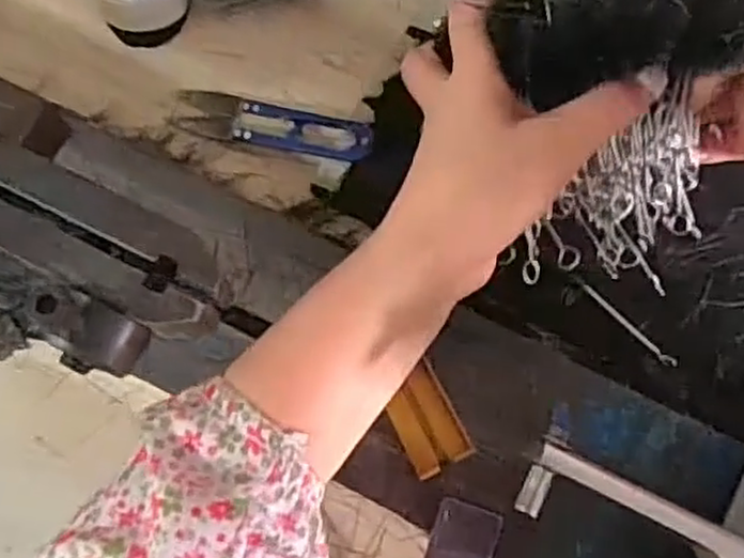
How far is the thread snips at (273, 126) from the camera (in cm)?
42.2
